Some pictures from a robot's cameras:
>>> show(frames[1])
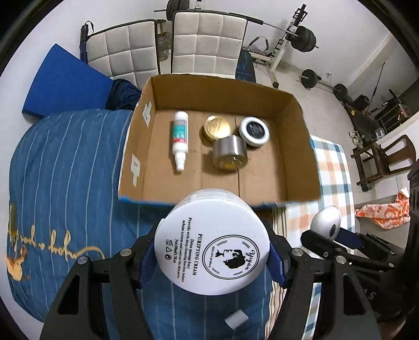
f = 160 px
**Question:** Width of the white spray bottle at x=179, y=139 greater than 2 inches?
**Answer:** No.

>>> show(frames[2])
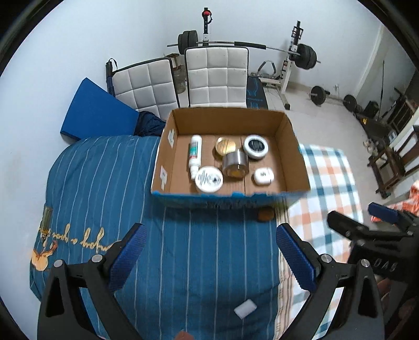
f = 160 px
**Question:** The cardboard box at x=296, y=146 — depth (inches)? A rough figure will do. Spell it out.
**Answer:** Fourteen inches.

